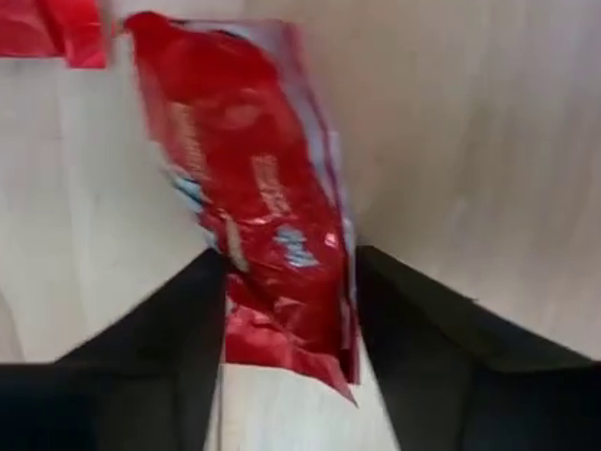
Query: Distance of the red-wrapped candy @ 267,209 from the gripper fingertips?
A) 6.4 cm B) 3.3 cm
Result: B)
